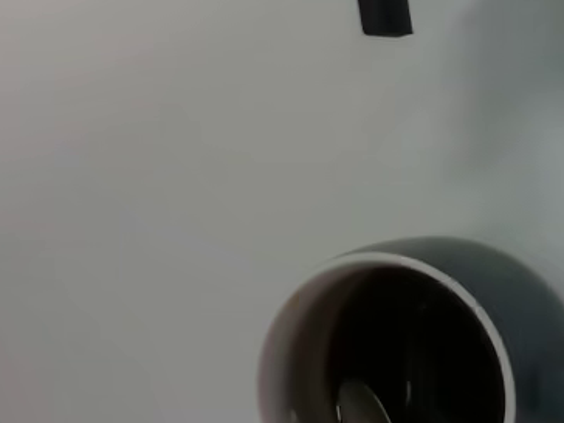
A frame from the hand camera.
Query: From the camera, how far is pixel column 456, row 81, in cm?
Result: 35.1 centimetres.
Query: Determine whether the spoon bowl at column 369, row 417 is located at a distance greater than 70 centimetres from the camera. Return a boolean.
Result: False
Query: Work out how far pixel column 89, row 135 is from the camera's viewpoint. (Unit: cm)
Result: 42.8 centimetres.
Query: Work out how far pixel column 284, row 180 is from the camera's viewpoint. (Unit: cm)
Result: 38.0 centimetres.
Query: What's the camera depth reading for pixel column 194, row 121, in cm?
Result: 40.2 centimetres.
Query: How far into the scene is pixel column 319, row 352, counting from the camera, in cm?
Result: 31.7 centimetres.
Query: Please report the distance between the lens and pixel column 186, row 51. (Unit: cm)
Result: 40.7 centimetres.
